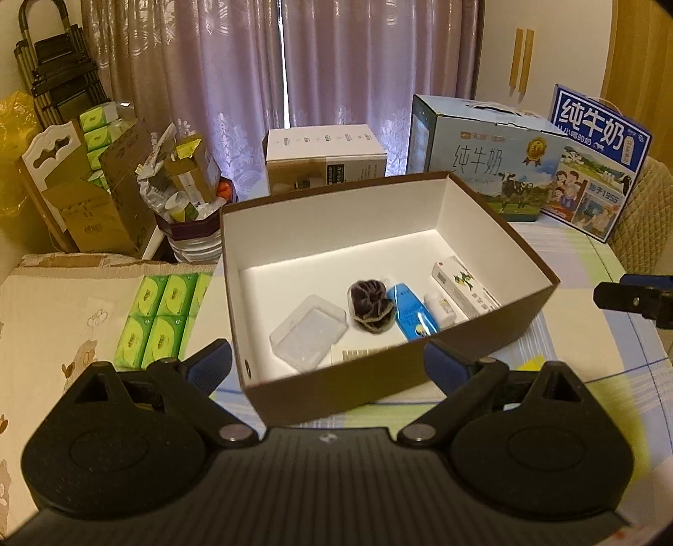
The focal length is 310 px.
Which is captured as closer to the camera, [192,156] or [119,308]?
[119,308]

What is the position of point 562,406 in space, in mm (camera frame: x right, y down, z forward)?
(59, 36, 57)

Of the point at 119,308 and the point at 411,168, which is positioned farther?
the point at 119,308

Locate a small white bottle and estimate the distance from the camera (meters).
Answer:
(440, 305), 0.378 meters

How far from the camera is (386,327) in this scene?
0.381m

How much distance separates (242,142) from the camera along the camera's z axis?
1427 millimetres

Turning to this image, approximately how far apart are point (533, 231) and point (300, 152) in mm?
467

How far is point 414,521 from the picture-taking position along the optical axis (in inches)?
1.42

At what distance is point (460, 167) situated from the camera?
0.459 meters

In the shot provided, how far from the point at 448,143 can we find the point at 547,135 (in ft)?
0.640

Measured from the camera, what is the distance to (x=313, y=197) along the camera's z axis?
407mm

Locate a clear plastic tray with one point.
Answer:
(309, 332)

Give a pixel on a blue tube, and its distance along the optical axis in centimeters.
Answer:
(410, 311), 38.2 centimeters

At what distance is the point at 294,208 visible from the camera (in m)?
0.409

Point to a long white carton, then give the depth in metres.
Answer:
(465, 286), 0.397 metres

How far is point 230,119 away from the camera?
134.3 centimetres

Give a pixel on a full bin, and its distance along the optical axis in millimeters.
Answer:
(185, 210), 905 millimeters

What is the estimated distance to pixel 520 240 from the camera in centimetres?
33.3

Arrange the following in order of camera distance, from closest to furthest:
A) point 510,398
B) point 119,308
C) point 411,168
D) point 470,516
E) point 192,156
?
point 470,516 < point 510,398 < point 411,168 < point 119,308 < point 192,156

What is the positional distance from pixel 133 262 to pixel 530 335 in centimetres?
104.3

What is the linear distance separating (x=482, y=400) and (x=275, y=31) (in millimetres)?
1401

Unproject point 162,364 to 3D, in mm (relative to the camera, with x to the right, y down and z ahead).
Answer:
(-55, 32, 89)

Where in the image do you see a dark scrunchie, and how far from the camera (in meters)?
(370,300), 0.377 meters
